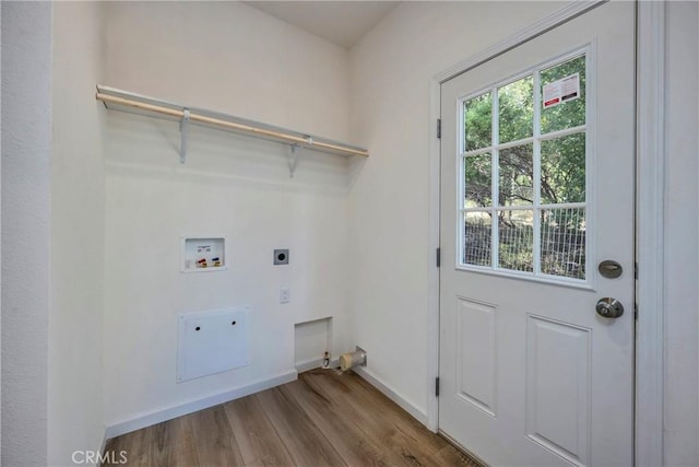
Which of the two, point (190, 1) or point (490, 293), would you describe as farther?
point (190, 1)

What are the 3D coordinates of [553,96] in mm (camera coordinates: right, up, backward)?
(862, 578, -1165)

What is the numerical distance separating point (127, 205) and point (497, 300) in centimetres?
204

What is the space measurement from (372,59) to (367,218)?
123 centimetres

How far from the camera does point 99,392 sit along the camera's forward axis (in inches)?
55.6

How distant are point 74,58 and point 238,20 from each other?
4.39ft

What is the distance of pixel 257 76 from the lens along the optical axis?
1982mm

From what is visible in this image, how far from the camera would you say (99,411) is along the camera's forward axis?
1407mm

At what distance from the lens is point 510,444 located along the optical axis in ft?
4.26

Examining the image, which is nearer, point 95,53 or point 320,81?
point 95,53

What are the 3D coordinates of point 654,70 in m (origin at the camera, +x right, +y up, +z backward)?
(1.01, 0.54, -0.91)

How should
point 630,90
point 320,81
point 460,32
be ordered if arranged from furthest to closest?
point 320,81 > point 460,32 > point 630,90

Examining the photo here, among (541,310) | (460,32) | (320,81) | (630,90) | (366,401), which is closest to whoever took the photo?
(630,90)

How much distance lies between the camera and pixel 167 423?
164 cm

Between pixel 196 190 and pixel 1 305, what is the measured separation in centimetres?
119

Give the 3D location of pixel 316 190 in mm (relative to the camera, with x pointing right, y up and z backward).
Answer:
(-270, 345, -2227)

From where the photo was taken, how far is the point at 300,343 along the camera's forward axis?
226 cm

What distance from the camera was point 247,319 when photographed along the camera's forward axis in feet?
6.32

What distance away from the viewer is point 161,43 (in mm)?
1658

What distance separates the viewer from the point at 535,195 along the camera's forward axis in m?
1.22

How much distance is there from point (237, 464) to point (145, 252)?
4.07 ft

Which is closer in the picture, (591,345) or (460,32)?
(591,345)

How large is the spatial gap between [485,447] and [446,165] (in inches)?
58.8
